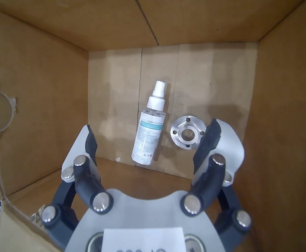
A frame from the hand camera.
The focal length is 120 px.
Measure how far the flange at (186, 134) and the spray bottle at (150, 129) are from each other. Measure in cm. Just the number.
5.5
Please report the distance between the lens and the flange at (186, 134). Measure in cm. Just the number.
18.0
Which is the far one, the spot at pixel (22, 117) or the spot at pixel (267, 195)?
spot at pixel (22, 117)
I want to know how far the spot at pixel (168, 97) is from the camera. Measure in cm. Just the number.
19.5
